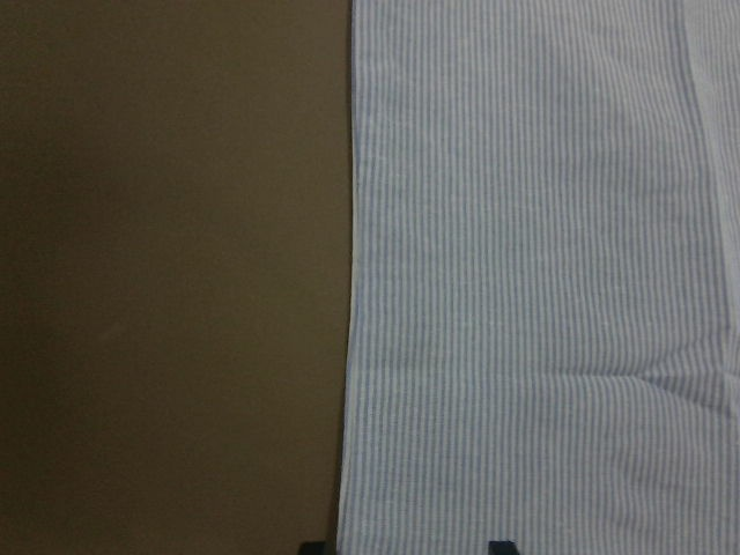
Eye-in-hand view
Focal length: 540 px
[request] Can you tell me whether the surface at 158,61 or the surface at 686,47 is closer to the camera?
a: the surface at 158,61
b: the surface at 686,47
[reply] a
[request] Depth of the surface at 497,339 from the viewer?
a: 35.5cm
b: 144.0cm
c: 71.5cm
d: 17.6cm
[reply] d
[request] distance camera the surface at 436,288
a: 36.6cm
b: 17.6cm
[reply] b
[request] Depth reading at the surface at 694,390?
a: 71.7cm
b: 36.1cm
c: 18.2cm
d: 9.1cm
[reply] c
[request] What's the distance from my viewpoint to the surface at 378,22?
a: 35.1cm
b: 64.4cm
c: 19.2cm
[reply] c
